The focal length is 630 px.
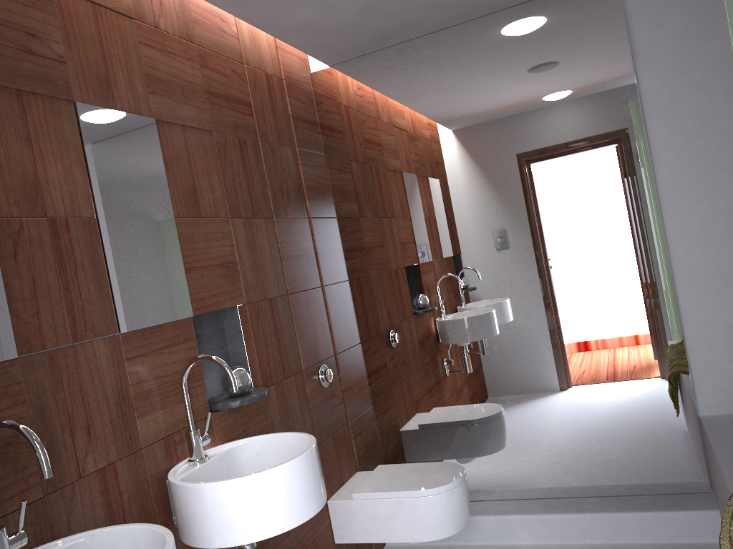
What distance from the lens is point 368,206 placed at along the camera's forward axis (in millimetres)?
3086

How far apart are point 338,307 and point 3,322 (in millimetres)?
1719

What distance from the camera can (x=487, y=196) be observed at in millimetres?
2870

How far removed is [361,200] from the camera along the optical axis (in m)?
3.10

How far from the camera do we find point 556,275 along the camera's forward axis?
2790 millimetres

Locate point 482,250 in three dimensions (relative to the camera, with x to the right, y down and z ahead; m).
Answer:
(0.53, -0.11, 2.90)

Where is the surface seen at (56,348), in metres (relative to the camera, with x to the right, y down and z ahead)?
(-0.75, 0.18, 1.53)

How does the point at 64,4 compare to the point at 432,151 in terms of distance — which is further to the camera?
the point at 432,151

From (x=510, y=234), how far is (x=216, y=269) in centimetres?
135

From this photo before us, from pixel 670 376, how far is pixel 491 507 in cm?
99

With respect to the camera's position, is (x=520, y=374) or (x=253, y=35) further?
(x=520, y=374)

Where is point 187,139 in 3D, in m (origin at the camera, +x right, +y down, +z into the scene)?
(-0.61, -0.46, 2.14)

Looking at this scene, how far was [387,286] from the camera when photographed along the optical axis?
10.1 ft

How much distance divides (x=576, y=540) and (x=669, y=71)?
1991mm

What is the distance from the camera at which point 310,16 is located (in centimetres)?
247

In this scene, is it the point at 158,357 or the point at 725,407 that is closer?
the point at 158,357

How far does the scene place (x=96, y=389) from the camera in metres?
1.61

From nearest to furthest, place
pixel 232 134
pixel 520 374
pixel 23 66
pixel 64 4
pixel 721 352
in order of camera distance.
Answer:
1. pixel 23 66
2. pixel 64 4
3. pixel 232 134
4. pixel 721 352
5. pixel 520 374

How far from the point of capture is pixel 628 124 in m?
2.64

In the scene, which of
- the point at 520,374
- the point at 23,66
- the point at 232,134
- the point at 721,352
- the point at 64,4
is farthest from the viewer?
the point at 520,374

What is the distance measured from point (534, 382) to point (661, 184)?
1007 millimetres

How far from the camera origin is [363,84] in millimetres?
3043

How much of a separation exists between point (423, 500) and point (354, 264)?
1187mm
